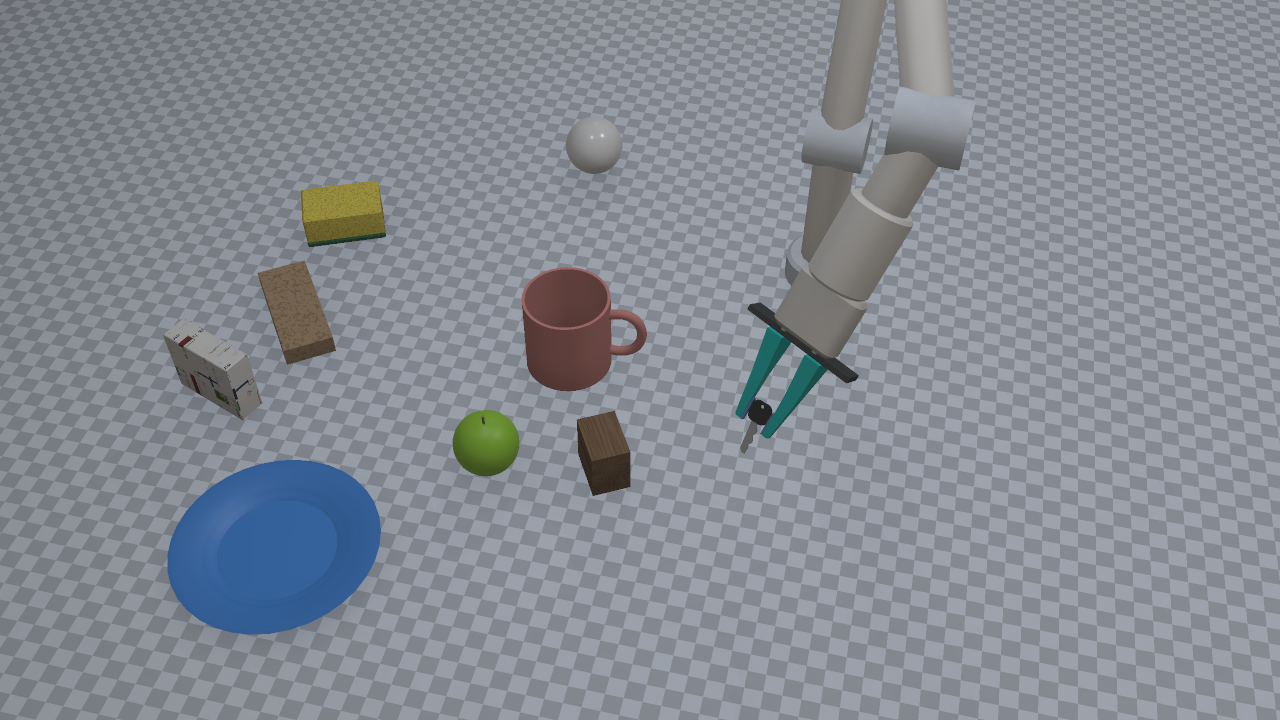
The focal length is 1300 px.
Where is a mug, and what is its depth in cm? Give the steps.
Position in the image: (577, 346)
Edges: (526, 287), (608, 369)
Span in pixels = sqrt((608 - 526)^2 + (369 - 287)^2) = 116 px
Physical span ≈ 11.8 cm
Distance = focal length * physical span / span in pixels = 1300 * 11.8 / 116 = 132.2 cm
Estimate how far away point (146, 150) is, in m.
1.571
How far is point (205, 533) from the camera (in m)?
1.181
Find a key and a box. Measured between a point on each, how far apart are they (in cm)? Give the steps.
Key: pixel (756, 419), depth ≈ 113.2 cm
Box: pixel (213, 368), depth ≈ 124.3 cm
Offset in the image plane ≈ 51.2 cm
Depth offset = 124.3 - 113.2 = 11.1 cm
Straight-line distance = sqrt(offset in the image plane^2 + depth offset^2) = sqrt(51.2^2 + 11.1^2) = 52.4 cm
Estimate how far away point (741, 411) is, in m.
1.138
